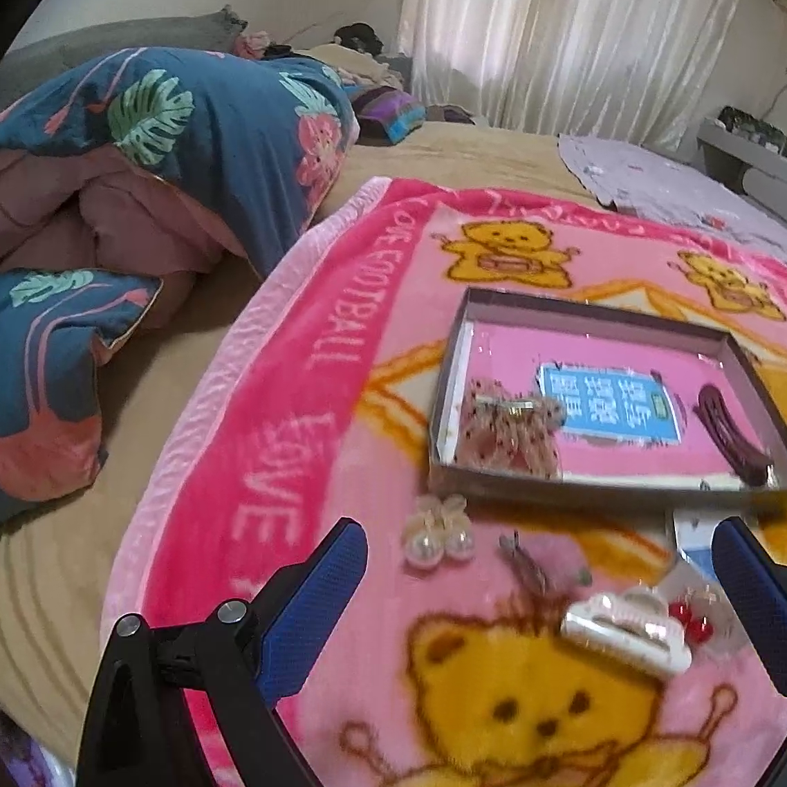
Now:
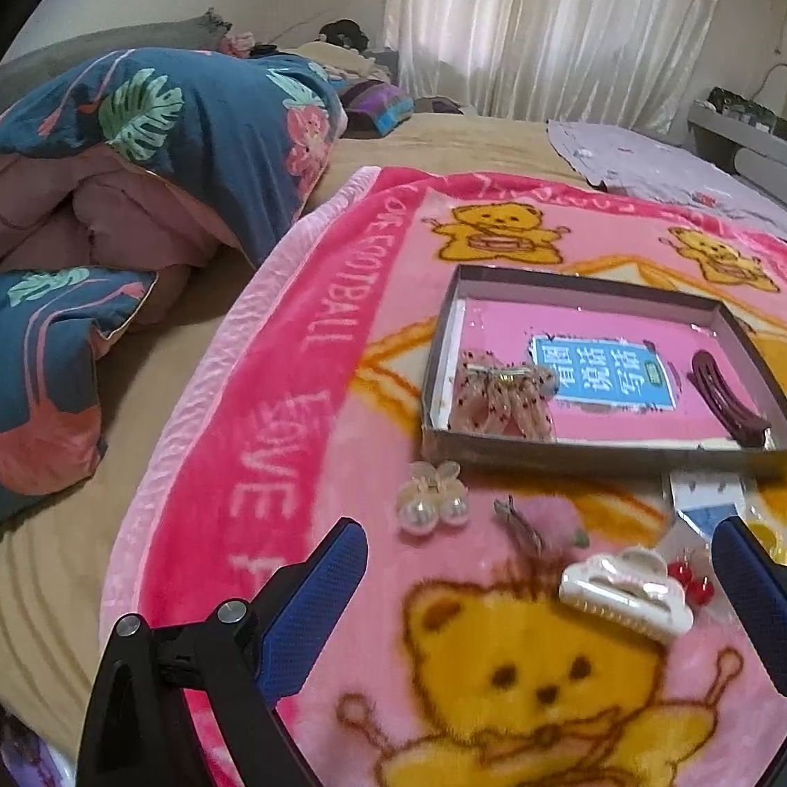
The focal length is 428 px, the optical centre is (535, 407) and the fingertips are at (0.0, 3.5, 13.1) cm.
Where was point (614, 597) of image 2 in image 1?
[615, 636]
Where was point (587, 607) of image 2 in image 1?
[589, 644]
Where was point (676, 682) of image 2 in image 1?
[672, 717]
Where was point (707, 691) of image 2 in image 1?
[701, 726]
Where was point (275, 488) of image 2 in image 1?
[278, 512]
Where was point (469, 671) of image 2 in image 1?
[471, 704]
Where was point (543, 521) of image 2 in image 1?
[548, 559]
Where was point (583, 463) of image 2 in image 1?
[588, 498]
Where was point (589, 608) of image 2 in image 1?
[591, 645]
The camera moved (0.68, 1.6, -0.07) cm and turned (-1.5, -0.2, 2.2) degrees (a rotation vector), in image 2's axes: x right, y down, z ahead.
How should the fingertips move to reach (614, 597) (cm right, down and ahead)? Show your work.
In image 1: (615, 636)
Lens distortion: too large to triangulate
Depth by eye ≈ 20.5 cm
Right of the camera ≈ 4.1 cm
Down from the camera ≈ 9.9 cm
From the fingertips = (right, down, depth) - fingertips = (4.1, 9.9, 20.5) - (0.0, 3.5, 13.1) = (4.1, 6.4, 7.4) cm
Would the fingertips close on that exact spot? no
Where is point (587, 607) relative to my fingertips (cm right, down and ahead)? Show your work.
In image 1: (589, 644)
Lens distortion: too large to triangulate
Depth by eye ≈ 21.0 cm
Right of the camera ≈ 2.8 cm
Down from the camera ≈ 10.7 cm
From the fingertips = (right, down, depth) - fingertips = (2.8, 10.7, 21.0) - (0.0, 3.5, 13.1) = (2.8, 7.2, 7.9) cm
Would the fingertips close on that exact spot? no
